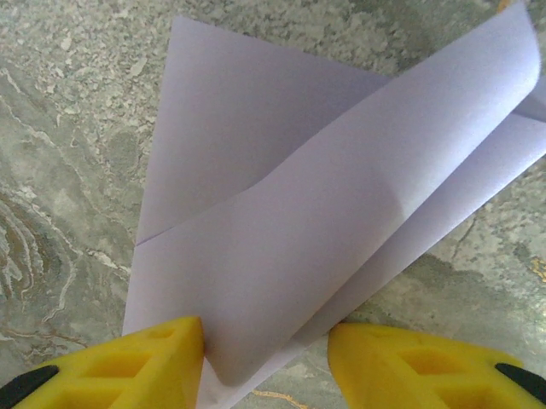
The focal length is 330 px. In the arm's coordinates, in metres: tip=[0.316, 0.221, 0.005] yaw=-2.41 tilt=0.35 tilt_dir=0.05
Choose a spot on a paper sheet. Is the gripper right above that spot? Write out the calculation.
Paper sheet: at (281, 222)
Going straight down, the gripper lands at: (277, 330)
Offset right in the picture ≈ 0.002 m
Offset up in the picture ≈ 0.033 m
Picture right, in the arm's axes = (cos(yaw), sin(yaw)) = (cos(-2.41), sin(-2.41)) = (-0.744, -0.668)
Picture up, in the arm's axes = (-sin(yaw), cos(yaw)) = (0.668, -0.744)
Move = offset right × picture right + offset up × picture up = 0.002 × (-0.744, -0.668) + 0.033 × (0.668, -0.744) = (0.021, -0.026) m
New position = tip + move = (0.316, 0.221) + (0.021, -0.026) = (0.337, 0.195) m
Length of the move = √(0.021² + (-0.026)²) = 0.033 m
Lined up (within 0.02 m)? 0.033 ≥ 0.02, so no
